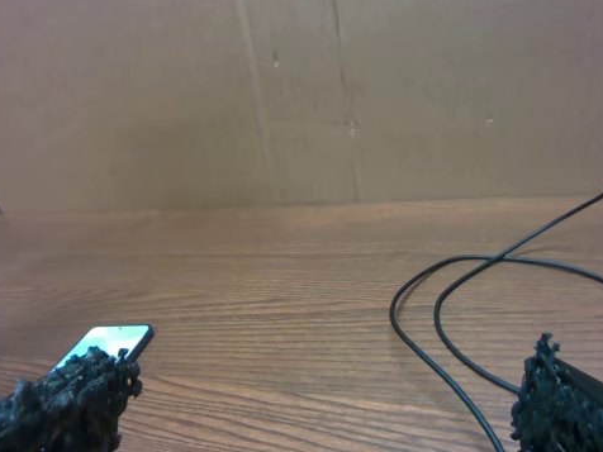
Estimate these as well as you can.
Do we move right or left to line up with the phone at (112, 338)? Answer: left
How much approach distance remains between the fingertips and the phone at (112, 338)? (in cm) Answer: 25.8
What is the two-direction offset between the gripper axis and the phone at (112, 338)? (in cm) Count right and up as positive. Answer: [-22.2, -21.1]
